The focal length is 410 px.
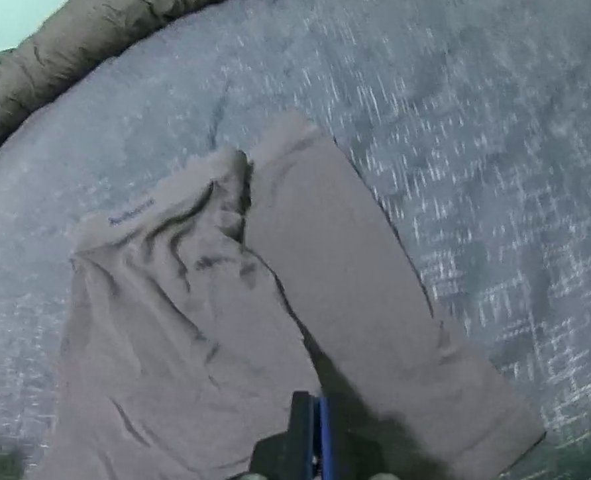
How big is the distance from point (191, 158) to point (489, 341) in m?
0.266

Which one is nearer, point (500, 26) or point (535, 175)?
point (535, 175)

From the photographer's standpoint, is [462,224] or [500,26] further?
[500,26]

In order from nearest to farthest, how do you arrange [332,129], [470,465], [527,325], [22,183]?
[470,465]
[527,325]
[332,129]
[22,183]

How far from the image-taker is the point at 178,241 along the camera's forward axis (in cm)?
25.0

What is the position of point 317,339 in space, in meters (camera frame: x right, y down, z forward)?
(0.009, 0.043, 0.174)

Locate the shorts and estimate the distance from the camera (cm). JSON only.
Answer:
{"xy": [182, 342], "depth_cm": 20.0}

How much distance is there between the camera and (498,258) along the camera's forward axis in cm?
16.5

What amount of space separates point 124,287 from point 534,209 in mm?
236

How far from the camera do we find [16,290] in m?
0.351

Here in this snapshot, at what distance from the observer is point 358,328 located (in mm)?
169

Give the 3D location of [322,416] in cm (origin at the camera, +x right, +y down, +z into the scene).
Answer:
(0.7, 4.8, 10.6)

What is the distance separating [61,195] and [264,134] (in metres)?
0.291

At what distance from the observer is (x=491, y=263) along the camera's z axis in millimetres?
165

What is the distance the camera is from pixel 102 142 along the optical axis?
480mm

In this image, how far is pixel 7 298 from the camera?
1.159 feet

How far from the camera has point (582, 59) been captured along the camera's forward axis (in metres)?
0.232

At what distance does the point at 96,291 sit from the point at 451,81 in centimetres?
28.2
